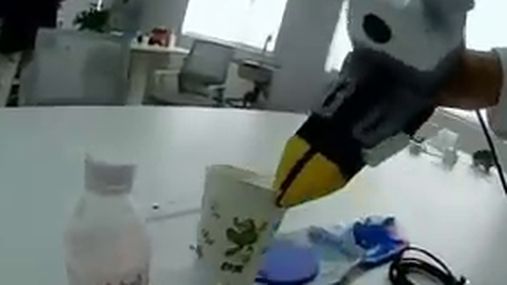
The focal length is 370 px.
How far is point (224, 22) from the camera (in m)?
3.786
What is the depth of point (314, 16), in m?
3.017
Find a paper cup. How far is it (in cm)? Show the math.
Location: (243, 215)
Opposite edges: (199, 221), (274, 232)
Size in pixels = √((274 - 199)² + (232 - 221)²) = 76 px
Actual size ≈ 5.5 cm
Distance from the camera = focal length · actual size / size in pixels = 370 · 5.5 / 76 = 26.8 cm
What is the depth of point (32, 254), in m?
0.324
